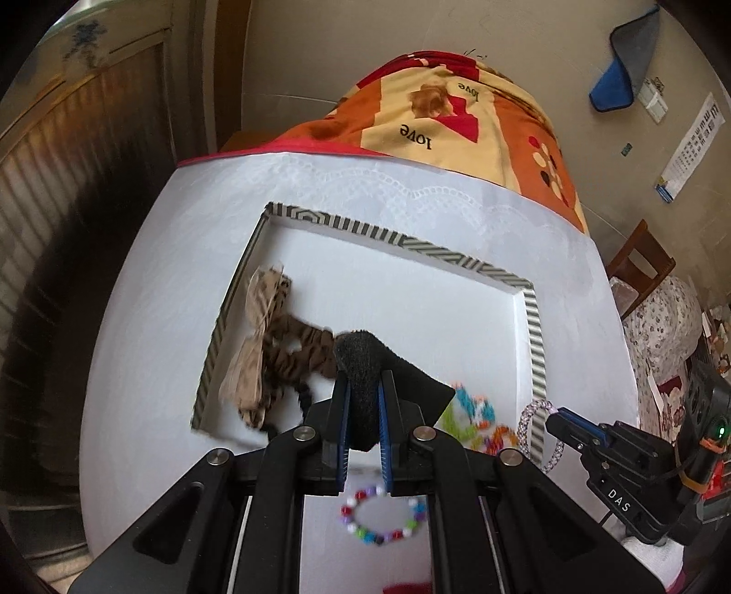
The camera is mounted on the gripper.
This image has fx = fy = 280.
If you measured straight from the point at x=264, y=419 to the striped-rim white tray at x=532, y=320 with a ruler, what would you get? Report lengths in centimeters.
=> Somewhere around 31.6 cm.
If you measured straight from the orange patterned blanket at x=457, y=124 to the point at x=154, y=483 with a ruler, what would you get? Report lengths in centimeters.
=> Somewhere around 58.9 cm.
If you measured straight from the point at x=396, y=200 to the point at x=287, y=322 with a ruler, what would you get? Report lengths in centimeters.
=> Somewhere around 20.3 cm.
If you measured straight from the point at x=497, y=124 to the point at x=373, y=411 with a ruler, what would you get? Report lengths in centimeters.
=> Somewhere around 56.2 cm.
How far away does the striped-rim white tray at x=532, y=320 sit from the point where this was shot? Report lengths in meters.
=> Close to 0.303 m.
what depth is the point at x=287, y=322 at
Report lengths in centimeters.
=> Close to 23.3 cm.
